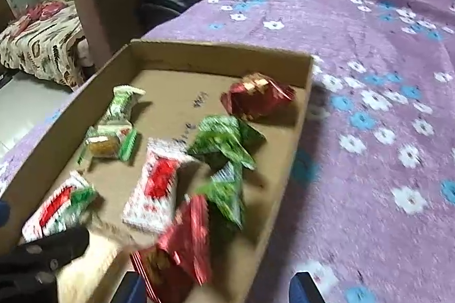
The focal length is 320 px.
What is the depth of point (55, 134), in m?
0.26
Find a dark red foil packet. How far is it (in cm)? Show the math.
Position in the image: (254, 96)
Edges: (227, 111), (279, 83)
Span in the image = √((279 - 227)² + (111 - 83)²) = 59 px
Real span ≈ 4.8 cm
Depth = focal length · real span / span in the image = 320 · 4.8 / 59 = 26.0 cm
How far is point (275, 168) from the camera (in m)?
0.24
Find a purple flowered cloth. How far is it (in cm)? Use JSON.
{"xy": [391, 215], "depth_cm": 20.2}
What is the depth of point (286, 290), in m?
0.19
